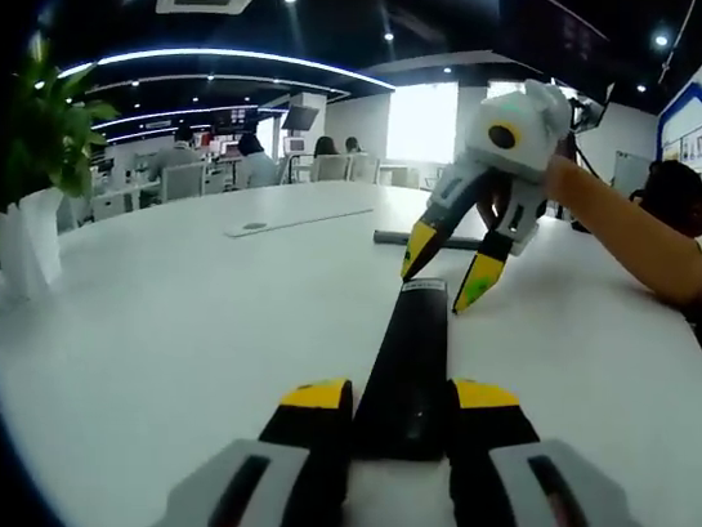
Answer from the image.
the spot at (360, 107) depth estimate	534.8 cm
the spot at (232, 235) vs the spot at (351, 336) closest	the spot at (351, 336)
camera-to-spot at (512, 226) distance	18.4 cm
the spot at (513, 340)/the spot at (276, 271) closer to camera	the spot at (513, 340)
